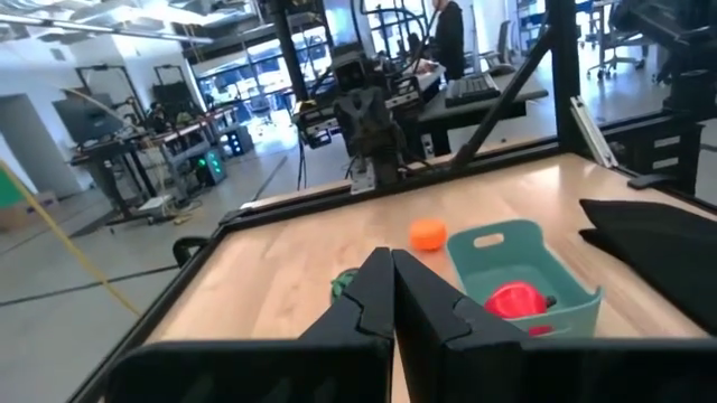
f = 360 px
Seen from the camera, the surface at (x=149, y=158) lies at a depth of 3.780 m.
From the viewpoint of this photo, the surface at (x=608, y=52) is 4.076 m away.
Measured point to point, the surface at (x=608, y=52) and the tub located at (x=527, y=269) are 4.865 m apart.
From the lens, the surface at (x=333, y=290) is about 0.387 m away.
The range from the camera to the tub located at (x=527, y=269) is 0.404 m.
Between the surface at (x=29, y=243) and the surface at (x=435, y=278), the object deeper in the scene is the surface at (x=29, y=243).
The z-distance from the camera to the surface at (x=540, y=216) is 0.508 m.
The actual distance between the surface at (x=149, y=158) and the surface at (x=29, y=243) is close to 1.995 m.
